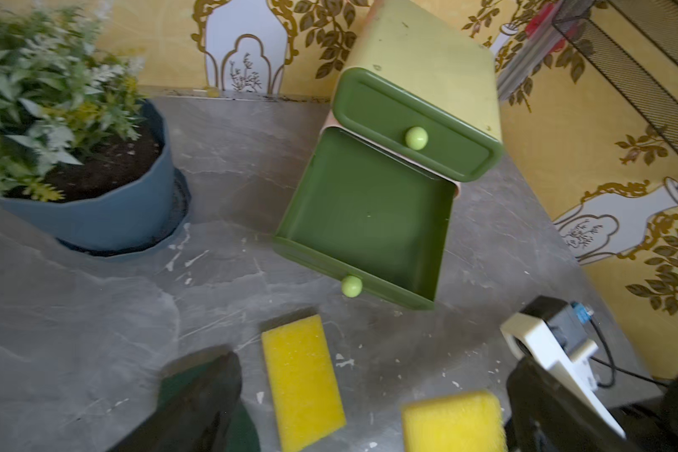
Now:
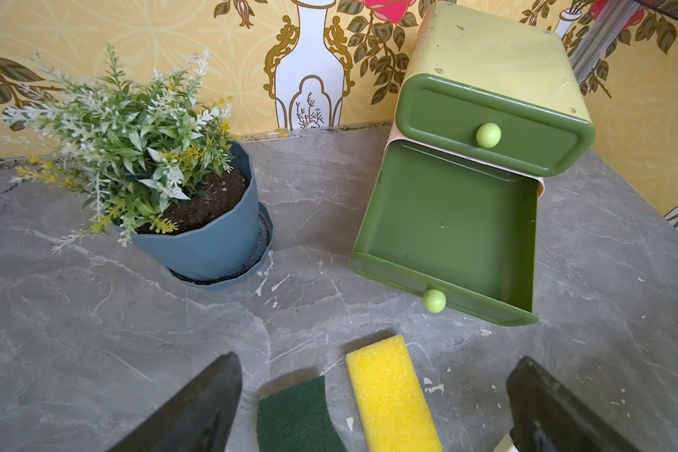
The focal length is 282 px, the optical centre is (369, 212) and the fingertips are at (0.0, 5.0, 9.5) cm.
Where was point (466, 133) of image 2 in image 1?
[397, 132]
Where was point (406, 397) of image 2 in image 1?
[316, 372]
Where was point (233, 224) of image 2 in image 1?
[139, 196]
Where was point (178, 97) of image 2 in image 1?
[70, 37]
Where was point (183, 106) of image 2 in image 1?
[75, 54]
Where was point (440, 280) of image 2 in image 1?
[358, 269]
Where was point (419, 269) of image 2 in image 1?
[339, 257]
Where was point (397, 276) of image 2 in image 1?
[318, 261]
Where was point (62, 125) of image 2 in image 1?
out of view
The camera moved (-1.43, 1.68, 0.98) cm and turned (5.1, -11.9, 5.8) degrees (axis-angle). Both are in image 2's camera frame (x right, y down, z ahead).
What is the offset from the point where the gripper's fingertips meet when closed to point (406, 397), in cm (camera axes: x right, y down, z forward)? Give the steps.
Match in image 1: (316, 372)
Lens distortion: small
Without the rotation = (316, 372) rotated by (-5.1, 11.9, -5.8) degrees = (392, 407)
Parallax in x = 392 - 406 = -14 px
Pixels from centre = 392 - 369 = 23 px
Depth = (focal length * move right - pixels from centre * move ahead) / parallax = (282 * (-1.43) - 23 * 0.98) / (-14) = (-403.26 - 22.54) / (-14) = -425.8 / (-14) = 30.4 cm
Right of the camera ≈ 3.9 cm
Down from the camera ≈ 18.8 cm
Offset = (right, down, depth) - fingertips = (3.9, 18.8, 30.4) - (0.0, 5.0, 9.5) = (3.9, 13.8, 20.9) cm
Between the fingers? no
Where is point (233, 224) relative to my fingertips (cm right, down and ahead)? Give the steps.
Match in image 1: (139, 196)
Lens distortion: small, but non-square pixels can throw off triangulation
Estimated depth ≈ 28.1 cm
Right of the camera = (x - centre x) * depth / focal length = (233 - 369) * 28.1 / 282 = -13.6 cm
Down from the camera = (y - centre y) * depth / focal length = (224 - 212) * 28.1 / 282 = 1.2 cm
Offset = (right, down, depth) - fingertips = (-13.6, 1.2, 28.1) - (0.0, 5.0, 9.5) = (-13.6, -3.8, 18.6) cm
Between the fingers? no
